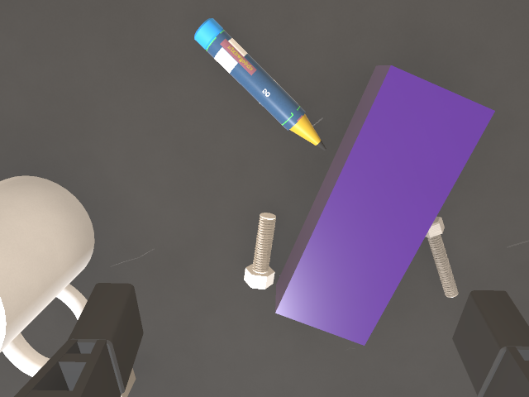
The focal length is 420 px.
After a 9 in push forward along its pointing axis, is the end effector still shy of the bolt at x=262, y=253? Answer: no
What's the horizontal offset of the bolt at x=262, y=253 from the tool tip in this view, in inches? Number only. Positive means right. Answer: -0.5
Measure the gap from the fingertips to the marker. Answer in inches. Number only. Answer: 5.4
